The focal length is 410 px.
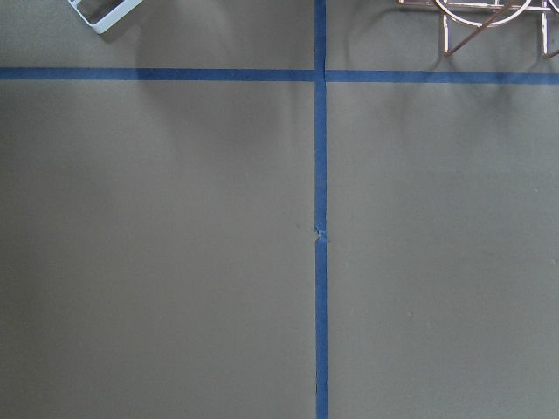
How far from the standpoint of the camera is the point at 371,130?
34.5 centimetres

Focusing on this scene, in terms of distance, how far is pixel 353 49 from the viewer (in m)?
0.344

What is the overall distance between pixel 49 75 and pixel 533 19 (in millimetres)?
413

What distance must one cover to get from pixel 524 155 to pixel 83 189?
14.77 inches

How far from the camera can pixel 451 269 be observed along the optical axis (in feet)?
1.146

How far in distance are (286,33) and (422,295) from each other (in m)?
0.250

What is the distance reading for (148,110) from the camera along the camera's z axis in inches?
13.22

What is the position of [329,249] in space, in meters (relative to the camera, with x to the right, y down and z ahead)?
(0.042, 0.032, 0.344)

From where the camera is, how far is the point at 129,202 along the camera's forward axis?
33.6 cm

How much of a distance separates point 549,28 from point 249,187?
295mm

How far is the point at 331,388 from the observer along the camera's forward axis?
13.59 inches

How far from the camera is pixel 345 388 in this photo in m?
0.346

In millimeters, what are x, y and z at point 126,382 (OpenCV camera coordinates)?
(-128, 142, 337)

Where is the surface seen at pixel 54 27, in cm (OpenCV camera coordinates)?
(-18.5, -15.1, 33.2)

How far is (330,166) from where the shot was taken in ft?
1.127

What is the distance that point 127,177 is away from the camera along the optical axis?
335 mm

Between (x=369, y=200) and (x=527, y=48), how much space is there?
0.631 ft

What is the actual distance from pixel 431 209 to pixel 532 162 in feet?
0.321
